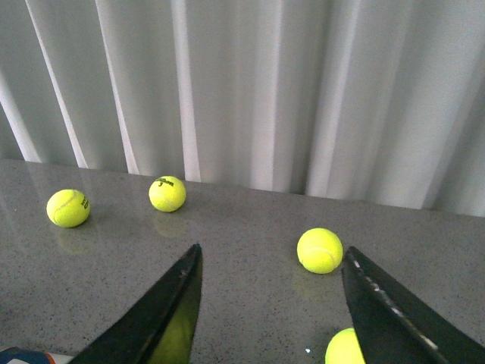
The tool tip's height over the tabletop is 28.0 cm.
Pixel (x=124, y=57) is 26.7 cm above the tabletop.
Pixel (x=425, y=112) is 19.8 cm above the tabletop.
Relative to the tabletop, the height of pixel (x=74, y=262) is 0.0 cm.
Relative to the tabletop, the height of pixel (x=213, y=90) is 21.3 cm.
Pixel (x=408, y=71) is 26.5 cm above the tabletop.
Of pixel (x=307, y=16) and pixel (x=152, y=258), pixel (x=152, y=258) is lower.
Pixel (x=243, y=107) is 18.1 cm above the tabletop.
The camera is 35.0 cm above the tabletop.
